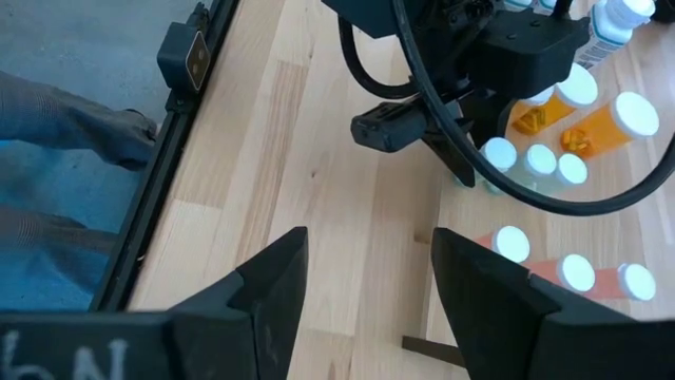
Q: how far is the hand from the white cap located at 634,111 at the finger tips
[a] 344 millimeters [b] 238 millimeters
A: a
